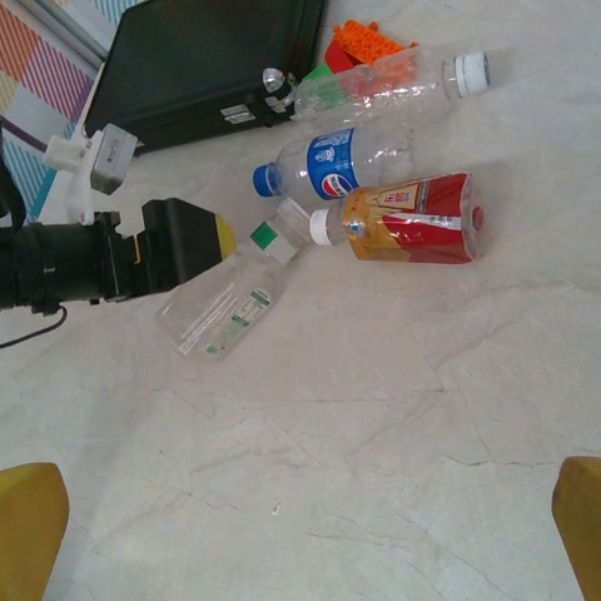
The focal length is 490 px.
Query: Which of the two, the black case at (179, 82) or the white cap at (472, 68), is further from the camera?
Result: the black case
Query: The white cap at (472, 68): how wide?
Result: 0.024m
